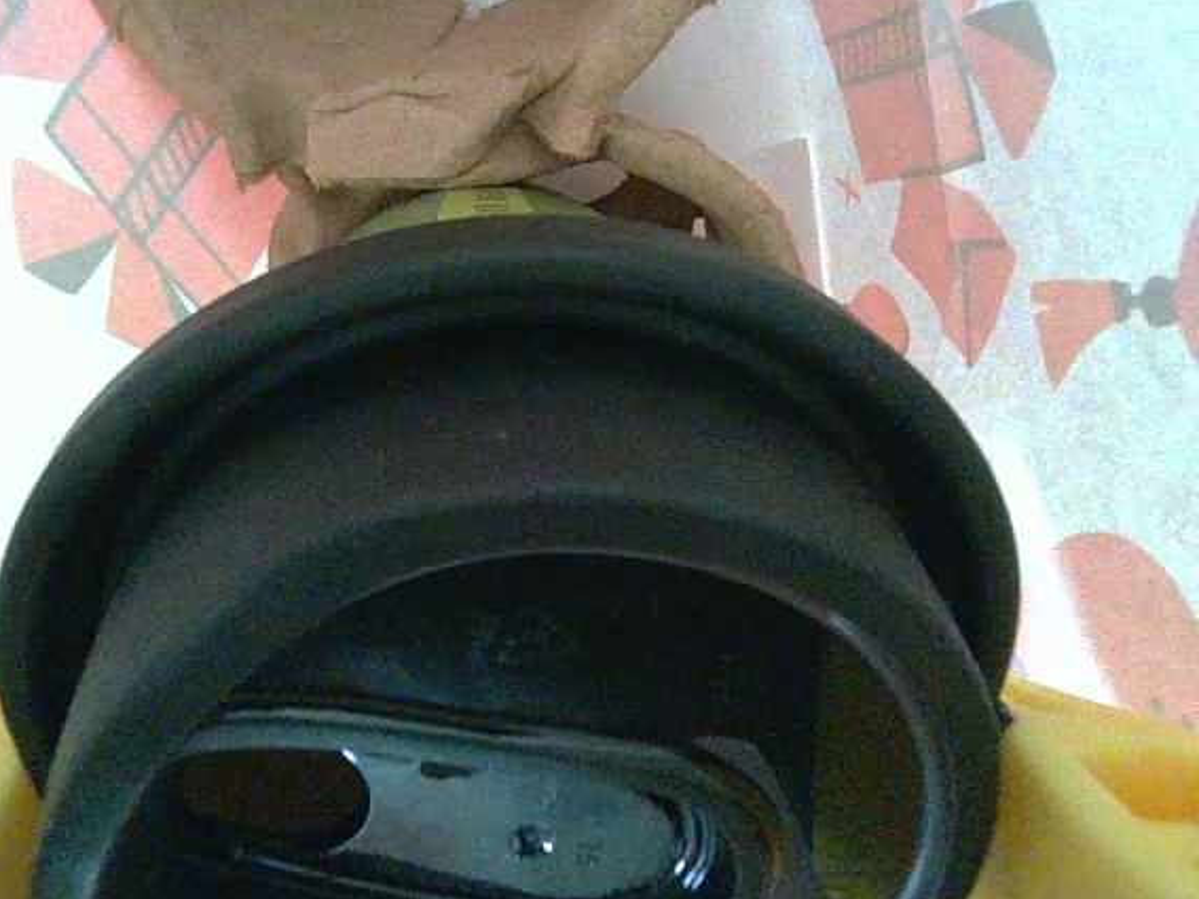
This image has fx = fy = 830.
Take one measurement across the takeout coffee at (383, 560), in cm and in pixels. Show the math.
Real size ≈ 8.9 cm
Edge pixels: (5, 560), (1016, 560)
Size in pixels = 1016 - 5 = 1011 px
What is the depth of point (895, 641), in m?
0.06
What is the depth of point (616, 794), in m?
0.08
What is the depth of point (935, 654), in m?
0.06
